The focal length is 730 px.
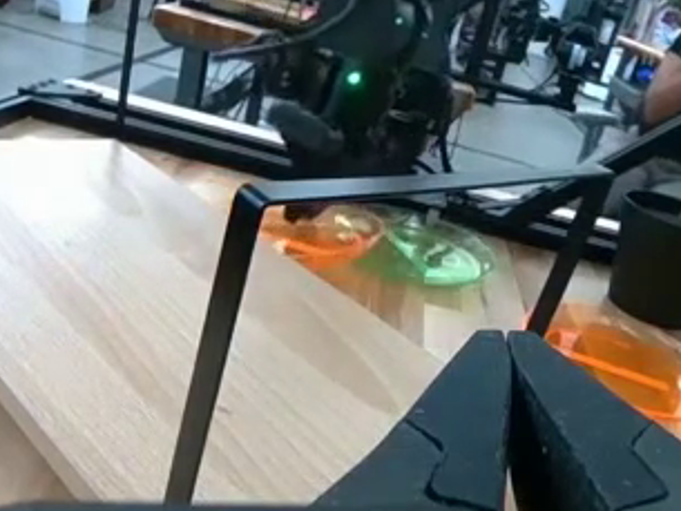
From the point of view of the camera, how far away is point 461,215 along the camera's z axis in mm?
756

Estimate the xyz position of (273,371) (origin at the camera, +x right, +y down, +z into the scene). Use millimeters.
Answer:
(-32, 58, 373)

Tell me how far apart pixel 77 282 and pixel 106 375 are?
8.6 centimetres

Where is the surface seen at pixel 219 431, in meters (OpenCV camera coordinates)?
(-0.050, 0.076, 0.323)

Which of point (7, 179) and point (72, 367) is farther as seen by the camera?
point (7, 179)

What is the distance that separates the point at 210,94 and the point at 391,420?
1721mm

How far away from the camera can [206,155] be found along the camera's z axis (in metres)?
0.77

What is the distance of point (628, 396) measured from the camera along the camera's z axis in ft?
1.62

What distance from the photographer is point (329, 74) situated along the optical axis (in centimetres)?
58.0

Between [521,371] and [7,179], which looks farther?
[7,179]

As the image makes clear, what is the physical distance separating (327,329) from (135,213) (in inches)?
6.81

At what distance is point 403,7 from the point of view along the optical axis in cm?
56.8

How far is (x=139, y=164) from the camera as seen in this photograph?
605mm

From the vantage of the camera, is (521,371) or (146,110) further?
(146,110)

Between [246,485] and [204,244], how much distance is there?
0.741ft

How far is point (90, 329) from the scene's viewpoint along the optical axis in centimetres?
37.4

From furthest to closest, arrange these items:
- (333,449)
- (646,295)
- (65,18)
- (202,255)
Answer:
(65,18) > (646,295) > (202,255) > (333,449)

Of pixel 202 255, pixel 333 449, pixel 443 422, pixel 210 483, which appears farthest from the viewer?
pixel 202 255

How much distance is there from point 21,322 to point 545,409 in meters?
0.34

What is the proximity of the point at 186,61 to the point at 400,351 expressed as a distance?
1551mm

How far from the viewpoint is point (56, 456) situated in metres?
0.30

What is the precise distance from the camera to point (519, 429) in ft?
0.28

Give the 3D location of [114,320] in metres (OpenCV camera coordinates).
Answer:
(-0.111, 0.032, 0.384)
